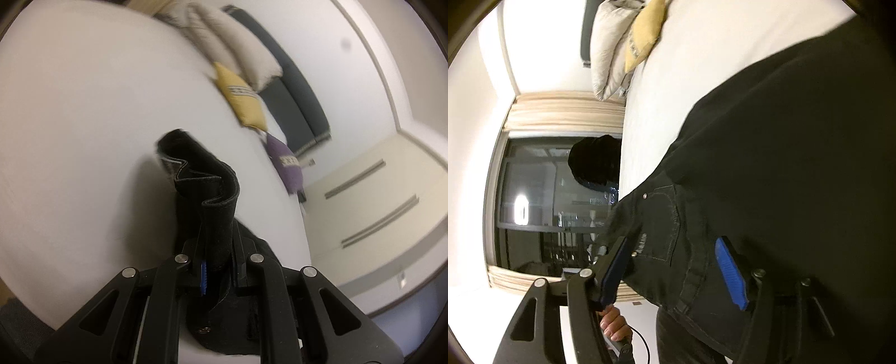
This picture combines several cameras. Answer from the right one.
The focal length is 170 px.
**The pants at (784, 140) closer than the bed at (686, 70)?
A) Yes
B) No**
A

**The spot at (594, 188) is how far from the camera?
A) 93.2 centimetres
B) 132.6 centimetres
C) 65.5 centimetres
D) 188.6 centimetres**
D

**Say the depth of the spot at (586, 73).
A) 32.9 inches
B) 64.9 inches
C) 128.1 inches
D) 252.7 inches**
B

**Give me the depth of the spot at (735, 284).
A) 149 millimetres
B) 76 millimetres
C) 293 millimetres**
B

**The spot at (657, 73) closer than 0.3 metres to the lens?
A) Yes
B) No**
B

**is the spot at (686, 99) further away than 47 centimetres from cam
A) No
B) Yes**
A

